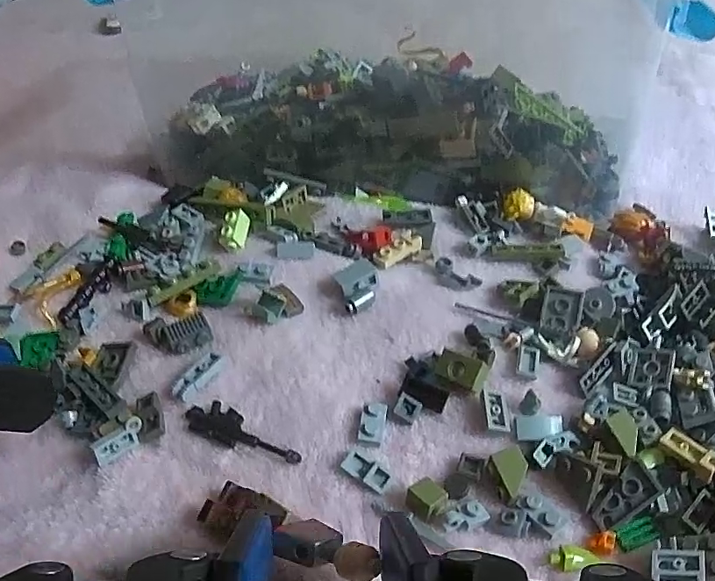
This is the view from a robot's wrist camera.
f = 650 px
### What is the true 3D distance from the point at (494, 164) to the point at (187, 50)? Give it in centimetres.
15.2cm

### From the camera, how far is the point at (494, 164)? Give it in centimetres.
29.6cm

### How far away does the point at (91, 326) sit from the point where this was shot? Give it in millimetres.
248mm

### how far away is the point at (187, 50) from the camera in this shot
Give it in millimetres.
285mm

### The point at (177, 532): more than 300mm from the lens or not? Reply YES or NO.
NO

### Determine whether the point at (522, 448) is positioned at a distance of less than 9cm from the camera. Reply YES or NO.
NO

